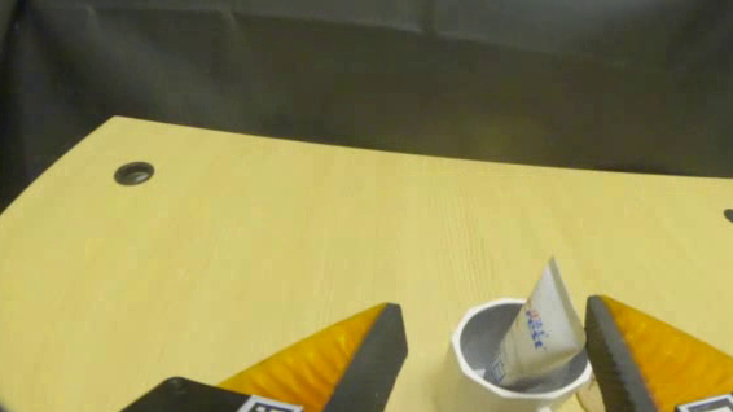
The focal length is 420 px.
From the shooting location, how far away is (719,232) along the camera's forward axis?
1.494 feet

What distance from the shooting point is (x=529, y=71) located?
520 mm

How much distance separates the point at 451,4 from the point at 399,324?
0.488 m

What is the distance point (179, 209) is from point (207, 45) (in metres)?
0.285

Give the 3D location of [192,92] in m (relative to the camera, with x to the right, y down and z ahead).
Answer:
(-0.296, -0.186, 0.615)

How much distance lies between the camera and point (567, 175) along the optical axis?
587 millimetres

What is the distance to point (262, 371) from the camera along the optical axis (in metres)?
0.110

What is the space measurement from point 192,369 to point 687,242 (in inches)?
23.65

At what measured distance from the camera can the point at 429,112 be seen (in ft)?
1.906

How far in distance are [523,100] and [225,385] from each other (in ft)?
1.866

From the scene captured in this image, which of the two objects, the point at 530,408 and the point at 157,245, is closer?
the point at 530,408

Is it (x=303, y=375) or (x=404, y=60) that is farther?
(x=404, y=60)

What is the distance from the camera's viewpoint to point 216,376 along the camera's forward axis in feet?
0.975

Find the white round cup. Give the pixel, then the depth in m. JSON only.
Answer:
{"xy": [500, 398], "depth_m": 0.201}

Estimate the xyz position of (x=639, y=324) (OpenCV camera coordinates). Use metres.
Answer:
(0.083, 0.049, 0.109)

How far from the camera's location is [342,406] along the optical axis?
0.094m

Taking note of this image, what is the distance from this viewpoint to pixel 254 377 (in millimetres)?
106

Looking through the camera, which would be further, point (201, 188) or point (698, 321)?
point (201, 188)
